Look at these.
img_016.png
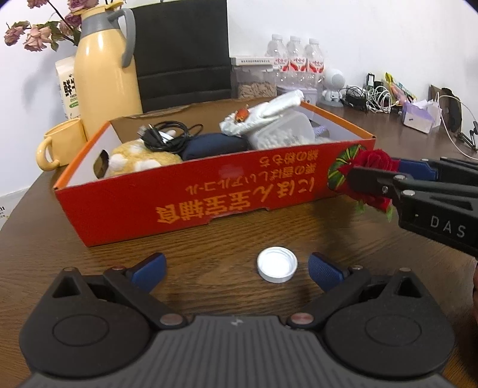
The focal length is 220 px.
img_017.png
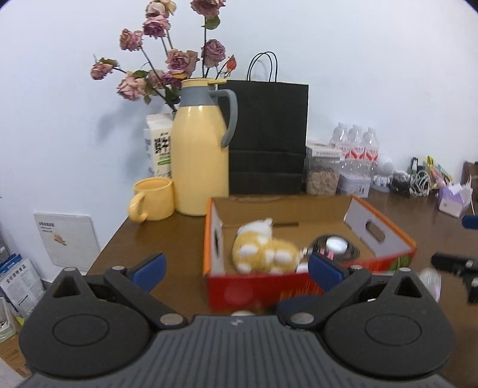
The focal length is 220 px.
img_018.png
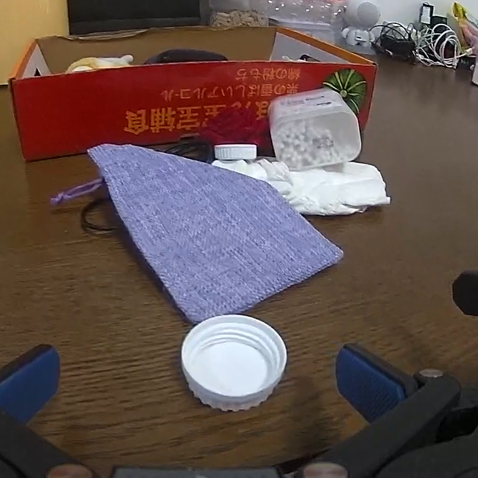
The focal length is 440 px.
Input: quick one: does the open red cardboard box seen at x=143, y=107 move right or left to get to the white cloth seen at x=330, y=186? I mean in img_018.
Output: Right
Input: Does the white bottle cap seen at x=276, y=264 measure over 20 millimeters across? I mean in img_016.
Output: Yes
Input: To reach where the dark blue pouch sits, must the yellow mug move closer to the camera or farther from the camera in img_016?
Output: Closer
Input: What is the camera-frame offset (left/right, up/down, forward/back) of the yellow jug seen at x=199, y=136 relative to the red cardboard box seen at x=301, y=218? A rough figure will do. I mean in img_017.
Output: Left 220 millimeters, up 175 millimeters and back 23 millimeters
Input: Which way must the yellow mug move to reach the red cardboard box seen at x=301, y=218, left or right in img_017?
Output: Right
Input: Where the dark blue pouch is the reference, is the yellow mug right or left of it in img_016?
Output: Left
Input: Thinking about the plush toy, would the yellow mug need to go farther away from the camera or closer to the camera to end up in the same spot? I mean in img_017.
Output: Closer
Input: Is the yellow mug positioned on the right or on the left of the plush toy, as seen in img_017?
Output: Left
